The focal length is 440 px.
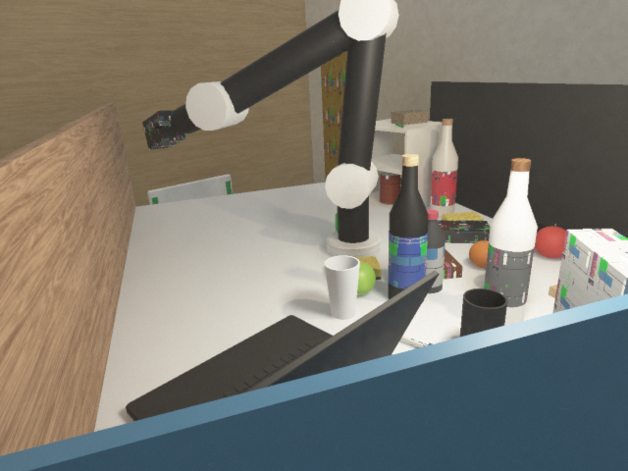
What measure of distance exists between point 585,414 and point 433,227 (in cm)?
49.1

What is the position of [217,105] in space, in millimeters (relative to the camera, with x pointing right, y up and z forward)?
(-226, 304, 1020)

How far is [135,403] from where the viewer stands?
646 millimetres

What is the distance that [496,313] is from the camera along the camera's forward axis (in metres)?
0.687

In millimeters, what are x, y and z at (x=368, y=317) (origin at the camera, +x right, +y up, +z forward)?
(61, -92, 491)

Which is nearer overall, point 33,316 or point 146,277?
point 33,316

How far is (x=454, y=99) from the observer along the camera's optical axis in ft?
5.822

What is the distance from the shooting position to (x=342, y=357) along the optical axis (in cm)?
50.7

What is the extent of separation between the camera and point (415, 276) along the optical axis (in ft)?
2.842

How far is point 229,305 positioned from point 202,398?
0.296 m

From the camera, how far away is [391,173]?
1481 millimetres

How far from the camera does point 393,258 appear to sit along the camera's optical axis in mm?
869

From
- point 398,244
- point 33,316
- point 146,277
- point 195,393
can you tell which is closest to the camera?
point 33,316

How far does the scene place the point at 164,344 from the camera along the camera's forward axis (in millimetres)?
805

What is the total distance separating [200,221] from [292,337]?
0.801m

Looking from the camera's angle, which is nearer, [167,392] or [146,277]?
[167,392]

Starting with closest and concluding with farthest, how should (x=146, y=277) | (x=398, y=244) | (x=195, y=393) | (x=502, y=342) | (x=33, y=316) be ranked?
1. (x=502, y=342)
2. (x=33, y=316)
3. (x=195, y=393)
4. (x=398, y=244)
5. (x=146, y=277)

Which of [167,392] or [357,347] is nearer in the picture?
[357,347]

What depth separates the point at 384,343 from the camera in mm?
612

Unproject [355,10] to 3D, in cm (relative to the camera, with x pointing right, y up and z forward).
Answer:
(8.8, 47.3, 91.6)

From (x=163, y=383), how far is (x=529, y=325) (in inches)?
22.00

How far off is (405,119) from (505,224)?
0.791 m

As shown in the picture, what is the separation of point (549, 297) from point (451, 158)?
556 mm
